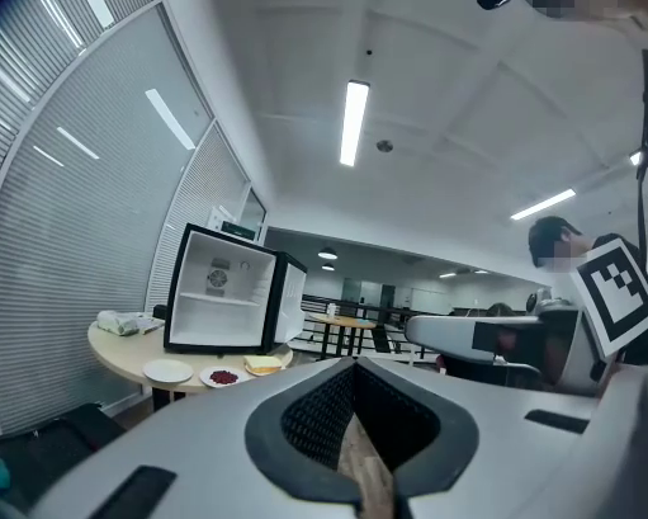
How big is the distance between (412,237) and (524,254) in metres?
3.051

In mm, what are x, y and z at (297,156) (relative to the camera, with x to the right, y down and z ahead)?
(-500, -1809, 3191)

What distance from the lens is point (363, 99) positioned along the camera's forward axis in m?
1.454

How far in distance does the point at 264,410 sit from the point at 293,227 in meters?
3.575

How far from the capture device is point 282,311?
85.2cm

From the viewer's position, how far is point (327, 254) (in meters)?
4.582

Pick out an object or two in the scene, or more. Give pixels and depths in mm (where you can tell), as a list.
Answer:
- plates [222, 377]: 511 mm
- fridge [223, 306]

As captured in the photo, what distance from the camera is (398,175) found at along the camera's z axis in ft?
10.622

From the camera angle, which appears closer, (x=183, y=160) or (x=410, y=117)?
(x=183, y=160)

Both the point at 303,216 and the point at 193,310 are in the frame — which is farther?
the point at 303,216

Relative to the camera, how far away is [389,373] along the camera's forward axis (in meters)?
0.080

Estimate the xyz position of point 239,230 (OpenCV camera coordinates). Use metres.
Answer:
(-0.378, -0.130, 0.831)

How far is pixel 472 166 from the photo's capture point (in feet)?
8.466

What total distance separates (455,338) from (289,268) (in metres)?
0.827

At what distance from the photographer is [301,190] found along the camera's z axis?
365.1 cm

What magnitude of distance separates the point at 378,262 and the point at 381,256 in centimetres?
14.1

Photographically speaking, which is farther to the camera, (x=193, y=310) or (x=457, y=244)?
(x=457, y=244)

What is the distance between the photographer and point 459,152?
2.458m
